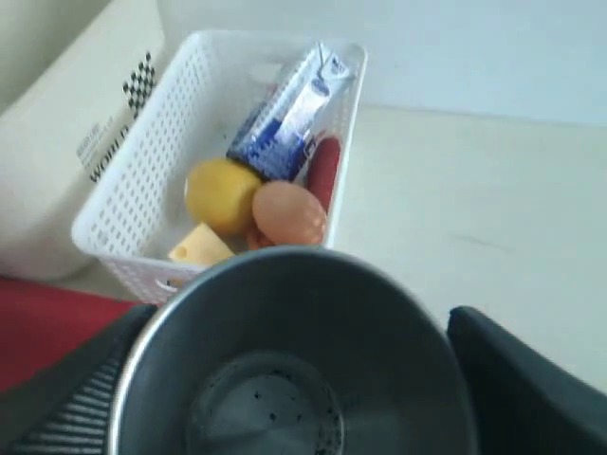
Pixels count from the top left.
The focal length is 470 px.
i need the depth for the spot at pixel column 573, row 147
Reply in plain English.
The spot at pixel column 573, row 147 is at a depth of 0.404 metres.

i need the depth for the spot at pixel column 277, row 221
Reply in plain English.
The spot at pixel column 277, row 221 is at a depth of 0.301 metres.

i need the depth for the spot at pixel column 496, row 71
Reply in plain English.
The spot at pixel column 496, row 71 is at a depth of 0.393 metres.

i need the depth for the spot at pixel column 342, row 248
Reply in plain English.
The spot at pixel column 342, row 248 is at a depth of 0.352 metres.

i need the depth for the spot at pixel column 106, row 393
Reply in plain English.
The spot at pixel column 106, row 393 is at a depth of 0.082 metres.

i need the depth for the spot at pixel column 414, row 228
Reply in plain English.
The spot at pixel column 414, row 228 is at a depth of 0.359 metres.

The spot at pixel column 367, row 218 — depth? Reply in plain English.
Along the camera's viewing axis, the spot at pixel column 367, row 218 is 0.368 metres out.

